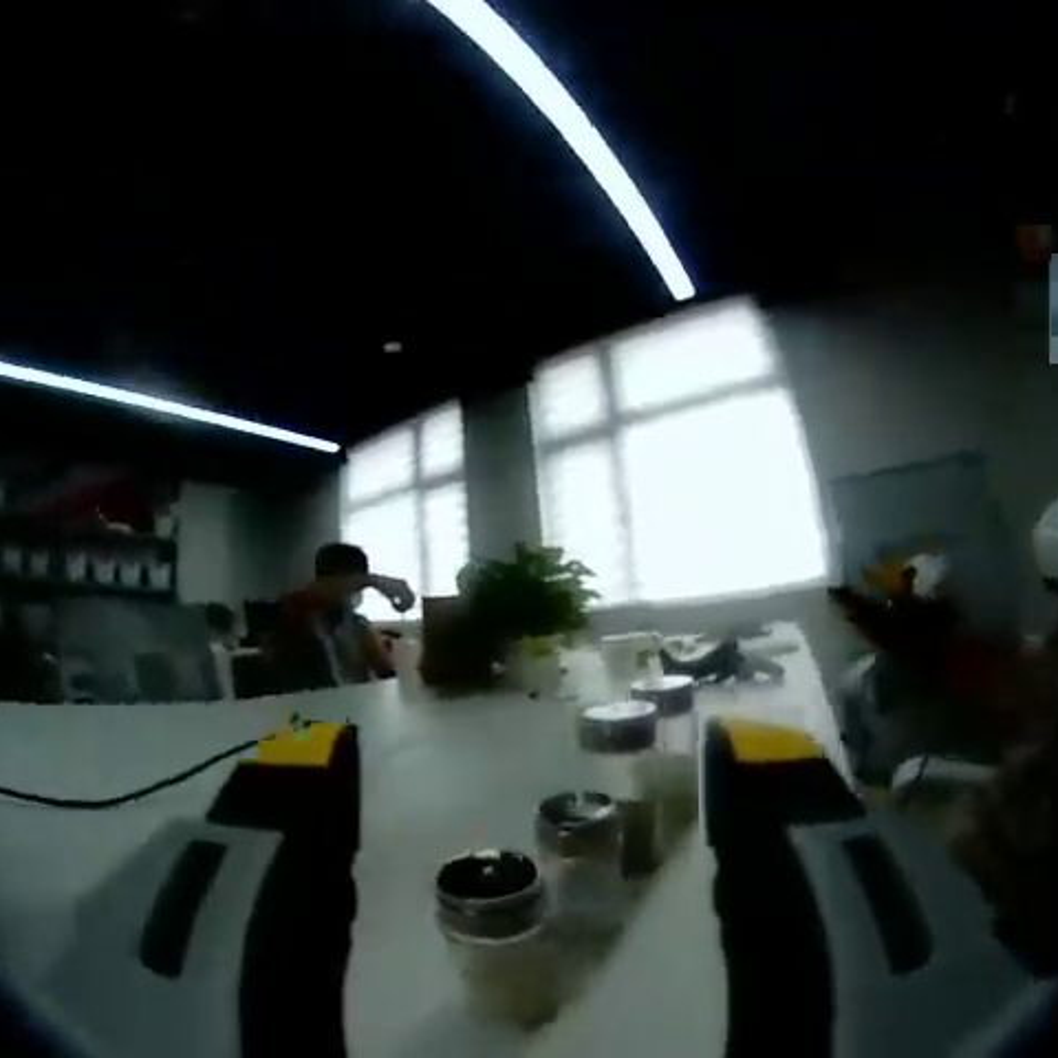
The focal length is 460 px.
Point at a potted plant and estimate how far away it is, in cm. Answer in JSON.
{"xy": [525, 600], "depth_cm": 114.5}
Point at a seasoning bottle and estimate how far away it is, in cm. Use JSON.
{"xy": [618, 732], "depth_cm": 26.9}
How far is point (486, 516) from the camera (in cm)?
349.0
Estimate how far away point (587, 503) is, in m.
3.01
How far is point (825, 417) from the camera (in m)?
2.19
